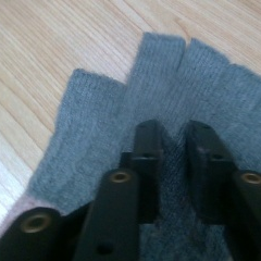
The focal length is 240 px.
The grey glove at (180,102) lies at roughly 3.9 in from the camera.
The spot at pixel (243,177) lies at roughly 2.6 in from the camera.
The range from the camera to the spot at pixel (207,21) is 5.6 in.
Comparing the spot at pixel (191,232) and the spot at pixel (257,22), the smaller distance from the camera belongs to the spot at pixel (191,232).
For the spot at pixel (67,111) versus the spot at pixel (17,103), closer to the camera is the spot at pixel (67,111).
